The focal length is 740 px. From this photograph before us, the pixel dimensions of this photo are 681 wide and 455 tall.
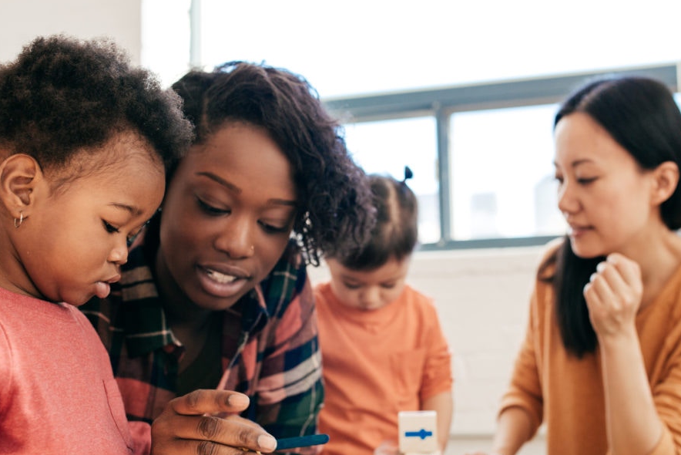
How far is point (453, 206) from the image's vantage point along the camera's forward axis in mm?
2212

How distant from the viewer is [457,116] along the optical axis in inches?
88.5

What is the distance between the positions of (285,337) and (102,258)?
44 centimetres

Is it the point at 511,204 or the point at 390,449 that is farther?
the point at 511,204

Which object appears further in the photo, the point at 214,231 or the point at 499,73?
the point at 499,73

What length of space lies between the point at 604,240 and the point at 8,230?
1.01 metres

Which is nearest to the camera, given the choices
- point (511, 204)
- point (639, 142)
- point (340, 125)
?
point (340, 125)

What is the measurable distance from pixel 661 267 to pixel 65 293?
3.53ft

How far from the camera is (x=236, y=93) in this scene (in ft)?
3.25

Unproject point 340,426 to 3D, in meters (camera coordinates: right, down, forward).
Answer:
(0.00, 0.38, 1.40)

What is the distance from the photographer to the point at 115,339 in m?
0.94

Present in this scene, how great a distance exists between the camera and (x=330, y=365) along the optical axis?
1487 mm

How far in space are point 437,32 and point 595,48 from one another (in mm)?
466

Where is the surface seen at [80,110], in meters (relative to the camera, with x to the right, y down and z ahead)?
(-0.23, -0.10, 0.67)

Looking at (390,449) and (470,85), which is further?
(470,85)

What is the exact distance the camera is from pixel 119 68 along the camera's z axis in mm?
731

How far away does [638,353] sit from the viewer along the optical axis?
1144 mm

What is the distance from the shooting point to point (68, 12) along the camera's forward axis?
7.55 ft

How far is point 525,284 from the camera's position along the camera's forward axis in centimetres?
194

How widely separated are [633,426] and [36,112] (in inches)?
35.6

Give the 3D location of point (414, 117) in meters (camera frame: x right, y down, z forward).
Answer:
(0.23, -0.34, 2.29)

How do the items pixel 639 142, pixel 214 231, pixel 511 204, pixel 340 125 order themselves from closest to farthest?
pixel 214 231, pixel 340 125, pixel 639 142, pixel 511 204

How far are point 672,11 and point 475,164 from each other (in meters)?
0.70
